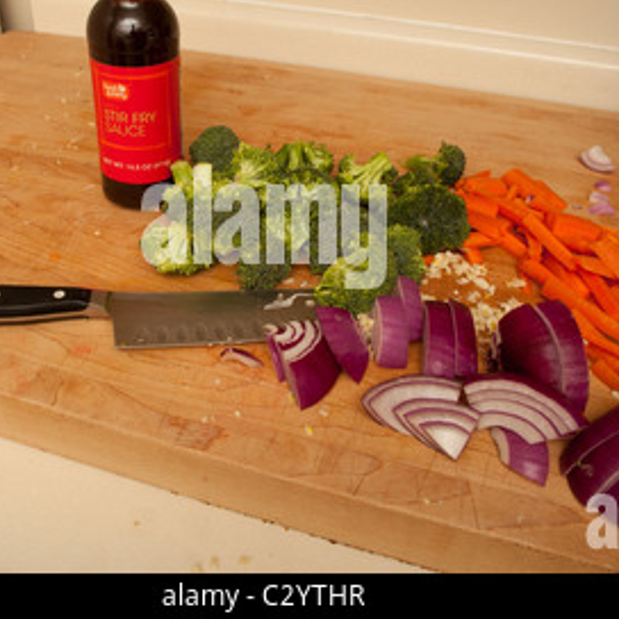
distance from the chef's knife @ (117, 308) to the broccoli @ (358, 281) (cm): 16.1
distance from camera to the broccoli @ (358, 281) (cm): 52.3
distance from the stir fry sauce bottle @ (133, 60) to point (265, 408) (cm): 25.6
